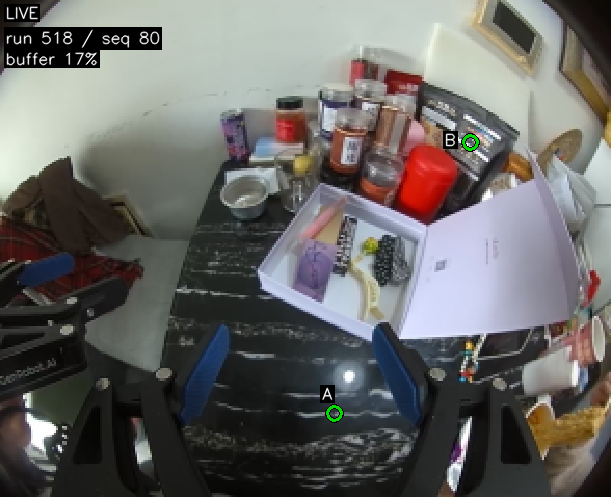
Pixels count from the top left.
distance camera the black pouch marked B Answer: 0.33 meters
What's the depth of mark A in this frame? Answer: 0.28 meters
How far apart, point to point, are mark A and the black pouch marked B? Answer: 0.54 meters
